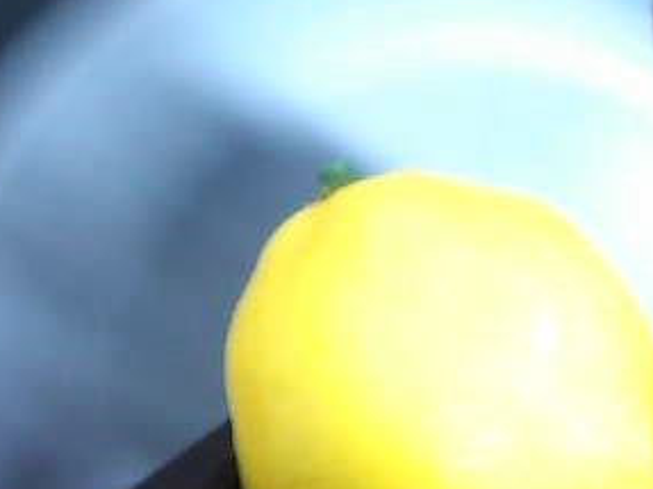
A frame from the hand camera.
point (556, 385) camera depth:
9.6 cm
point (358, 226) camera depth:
10.5 cm
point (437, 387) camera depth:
9.5 cm
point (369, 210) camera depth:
10.7 cm
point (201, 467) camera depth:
11.3 cm
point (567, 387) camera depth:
9.6 cm
